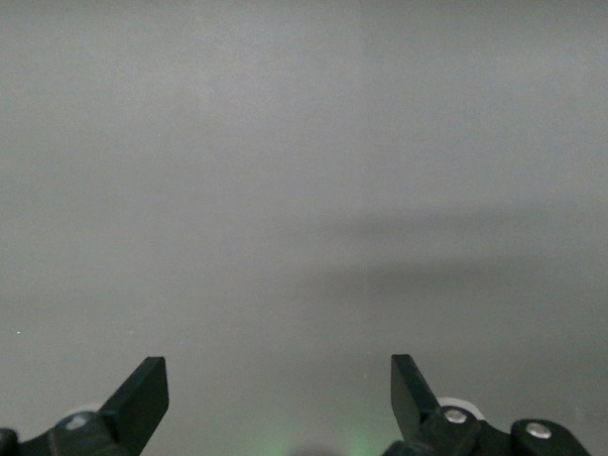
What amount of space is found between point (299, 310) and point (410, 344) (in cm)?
18.8

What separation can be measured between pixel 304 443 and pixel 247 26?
0.669 meters

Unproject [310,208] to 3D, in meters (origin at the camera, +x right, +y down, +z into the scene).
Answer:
(0.010, -0.028, 0.564)

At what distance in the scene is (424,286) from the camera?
589 mm

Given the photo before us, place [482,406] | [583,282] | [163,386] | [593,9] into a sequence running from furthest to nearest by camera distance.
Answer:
[482,406], [583,282], [593,9], [163,386]

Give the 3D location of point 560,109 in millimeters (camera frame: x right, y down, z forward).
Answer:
(350, -162, 522)

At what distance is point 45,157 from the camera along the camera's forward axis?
21.88 inches

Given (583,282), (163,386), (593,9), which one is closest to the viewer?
(163,386)

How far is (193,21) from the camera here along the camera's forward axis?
1.665 ft

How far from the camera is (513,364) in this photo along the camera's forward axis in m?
0.617

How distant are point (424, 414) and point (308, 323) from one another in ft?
1.665

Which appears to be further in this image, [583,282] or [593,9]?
[583,282]

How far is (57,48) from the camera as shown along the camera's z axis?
52.0 cm

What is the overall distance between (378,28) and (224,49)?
0.205m

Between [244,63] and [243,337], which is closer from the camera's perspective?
[244,63]

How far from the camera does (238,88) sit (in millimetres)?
527

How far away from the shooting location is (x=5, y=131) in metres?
0.548

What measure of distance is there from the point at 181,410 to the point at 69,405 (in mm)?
196

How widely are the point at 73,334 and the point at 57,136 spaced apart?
31.7cm

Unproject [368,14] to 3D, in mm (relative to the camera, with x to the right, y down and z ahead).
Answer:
(84, -277, 500)

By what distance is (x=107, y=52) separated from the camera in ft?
1.704

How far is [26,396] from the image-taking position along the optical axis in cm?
65.6
